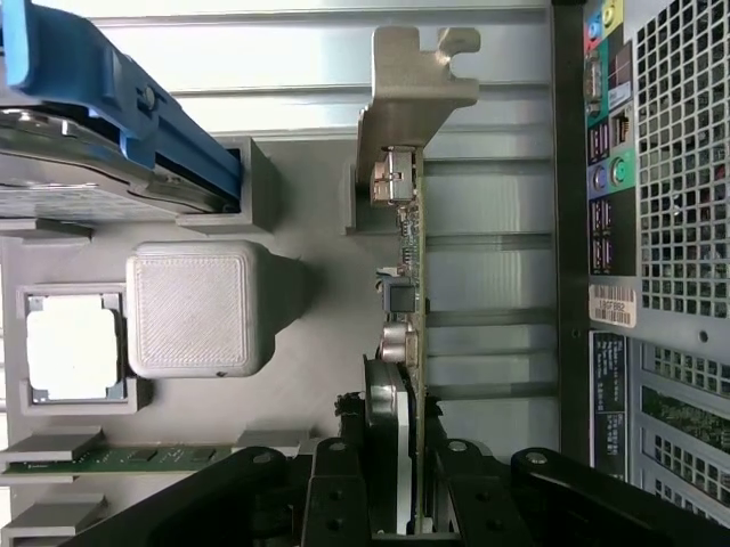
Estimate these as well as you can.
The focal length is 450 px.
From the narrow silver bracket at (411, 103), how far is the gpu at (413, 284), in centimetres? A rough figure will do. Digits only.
6

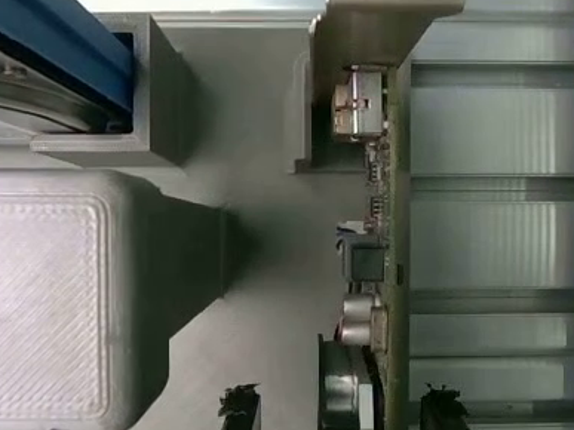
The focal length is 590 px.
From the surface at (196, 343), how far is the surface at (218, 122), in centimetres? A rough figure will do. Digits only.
8

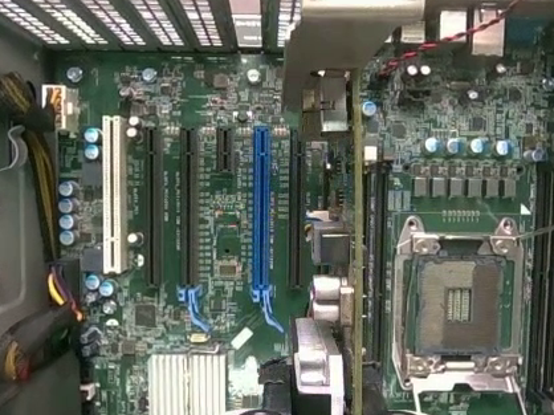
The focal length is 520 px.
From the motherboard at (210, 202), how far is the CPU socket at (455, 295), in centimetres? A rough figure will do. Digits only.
15

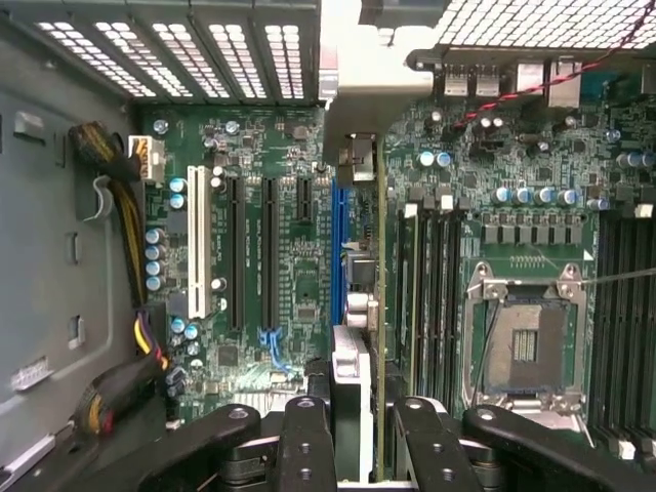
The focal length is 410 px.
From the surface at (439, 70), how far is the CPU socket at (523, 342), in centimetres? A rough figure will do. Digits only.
17

